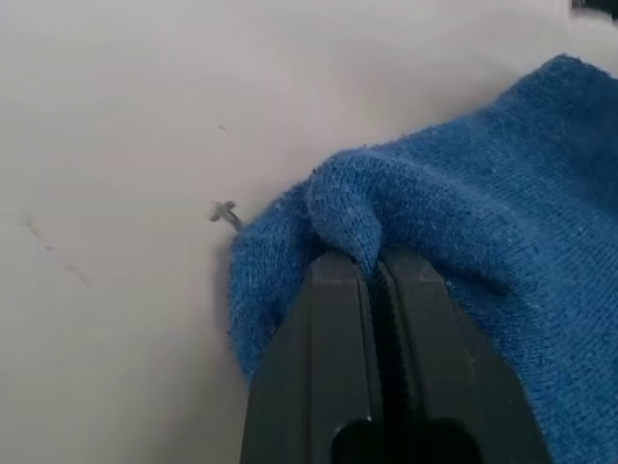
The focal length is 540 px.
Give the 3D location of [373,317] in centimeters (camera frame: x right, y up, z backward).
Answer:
(1.0, -1.3, -8.4)

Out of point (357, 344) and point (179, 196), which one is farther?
point (179, 196)

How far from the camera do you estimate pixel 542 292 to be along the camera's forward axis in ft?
0.31

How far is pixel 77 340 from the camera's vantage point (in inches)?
3.31

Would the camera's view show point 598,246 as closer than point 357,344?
No

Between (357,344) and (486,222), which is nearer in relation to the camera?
(357,344)

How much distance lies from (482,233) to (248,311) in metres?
0.04

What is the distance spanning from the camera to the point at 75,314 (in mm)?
86

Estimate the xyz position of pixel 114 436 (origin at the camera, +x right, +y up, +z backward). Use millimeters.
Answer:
(-28, -29, -77)

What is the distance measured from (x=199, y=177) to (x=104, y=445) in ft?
0.18

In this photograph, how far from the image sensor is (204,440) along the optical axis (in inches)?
3.12

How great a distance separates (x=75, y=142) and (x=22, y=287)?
34 millimetres

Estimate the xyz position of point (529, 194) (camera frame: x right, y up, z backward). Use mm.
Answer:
(52, 9, -125)

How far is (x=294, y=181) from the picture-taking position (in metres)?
0.12

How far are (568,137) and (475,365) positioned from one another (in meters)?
0.11

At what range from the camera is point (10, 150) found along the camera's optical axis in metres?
0.10

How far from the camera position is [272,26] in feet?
0.50

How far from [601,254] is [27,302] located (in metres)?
0.11

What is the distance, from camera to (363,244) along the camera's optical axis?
92 millimetres

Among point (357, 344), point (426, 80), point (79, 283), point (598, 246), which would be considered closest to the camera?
point (357, 344)

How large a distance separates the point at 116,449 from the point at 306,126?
0.268ft

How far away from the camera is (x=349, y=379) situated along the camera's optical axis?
0.06 meters

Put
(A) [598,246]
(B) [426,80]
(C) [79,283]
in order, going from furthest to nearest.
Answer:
(B) [426,80]
(A) [598,246]
(C) [79,283]
